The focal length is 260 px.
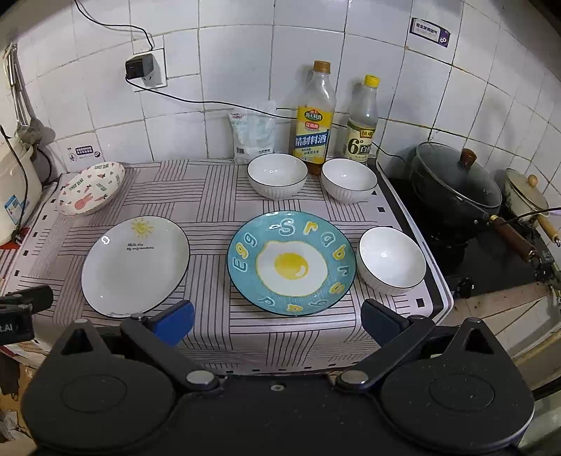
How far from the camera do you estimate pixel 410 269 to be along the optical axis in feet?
1.27

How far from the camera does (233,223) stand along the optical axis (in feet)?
1.57

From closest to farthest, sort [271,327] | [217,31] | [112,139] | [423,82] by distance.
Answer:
[271,327] → [217,31] → [423,82] → [112,139]

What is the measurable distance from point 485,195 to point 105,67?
2.977 ft

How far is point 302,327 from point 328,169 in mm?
337

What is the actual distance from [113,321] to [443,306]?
551 millimetres

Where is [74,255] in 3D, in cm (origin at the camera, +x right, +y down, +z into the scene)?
(-40.3, 2.2, 40.7)

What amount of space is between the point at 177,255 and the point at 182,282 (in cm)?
5.0

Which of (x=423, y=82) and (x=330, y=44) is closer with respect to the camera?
(x=330, y=44)

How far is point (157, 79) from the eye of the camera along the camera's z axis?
1.468 ft

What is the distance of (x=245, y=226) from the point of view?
1.417 ft

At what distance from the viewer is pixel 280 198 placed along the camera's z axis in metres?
0.50

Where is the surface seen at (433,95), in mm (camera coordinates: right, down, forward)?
(414, -390, 510)

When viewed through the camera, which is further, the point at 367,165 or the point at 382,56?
the point at 367,165

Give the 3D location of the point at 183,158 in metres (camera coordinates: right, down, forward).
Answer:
(-0.240, -0.222, 0.620)

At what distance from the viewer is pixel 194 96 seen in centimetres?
50.1

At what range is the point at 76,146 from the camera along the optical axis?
1.714ft

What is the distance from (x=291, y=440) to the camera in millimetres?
39

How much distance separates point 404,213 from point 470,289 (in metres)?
0.24

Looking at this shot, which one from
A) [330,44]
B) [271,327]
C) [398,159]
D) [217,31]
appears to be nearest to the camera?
[271,327]

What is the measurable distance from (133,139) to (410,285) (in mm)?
687

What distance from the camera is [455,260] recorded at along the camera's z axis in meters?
0.54

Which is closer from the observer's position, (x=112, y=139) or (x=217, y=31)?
(x=217, y=31)
